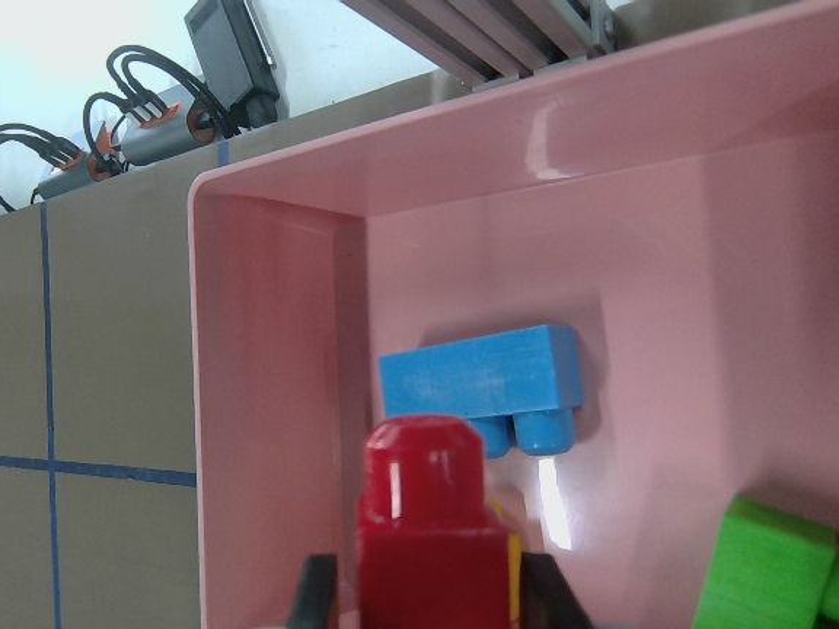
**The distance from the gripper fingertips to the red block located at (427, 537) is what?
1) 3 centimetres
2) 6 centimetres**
1

